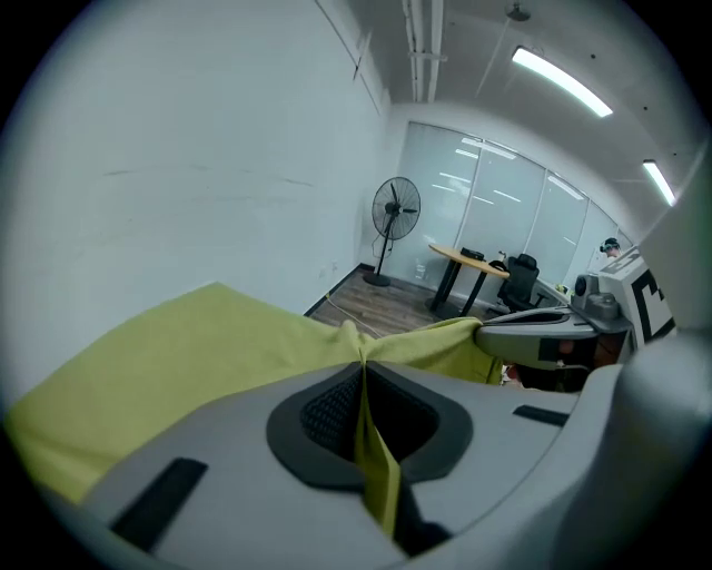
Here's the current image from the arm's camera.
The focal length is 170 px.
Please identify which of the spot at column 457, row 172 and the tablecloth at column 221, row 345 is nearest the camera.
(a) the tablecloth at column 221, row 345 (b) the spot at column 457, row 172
a
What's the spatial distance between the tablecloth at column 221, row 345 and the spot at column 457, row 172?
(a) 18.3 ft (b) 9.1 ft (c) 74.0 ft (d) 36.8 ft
b
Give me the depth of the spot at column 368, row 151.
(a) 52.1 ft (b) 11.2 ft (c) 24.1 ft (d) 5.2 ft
d
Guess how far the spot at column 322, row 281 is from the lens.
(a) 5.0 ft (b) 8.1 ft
a
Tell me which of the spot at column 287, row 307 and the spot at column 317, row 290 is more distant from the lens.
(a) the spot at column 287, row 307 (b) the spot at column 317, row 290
b
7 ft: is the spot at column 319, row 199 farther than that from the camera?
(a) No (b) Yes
a
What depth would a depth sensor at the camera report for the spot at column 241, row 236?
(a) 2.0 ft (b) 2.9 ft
a
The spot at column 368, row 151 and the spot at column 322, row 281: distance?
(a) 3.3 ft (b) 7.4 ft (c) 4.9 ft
c
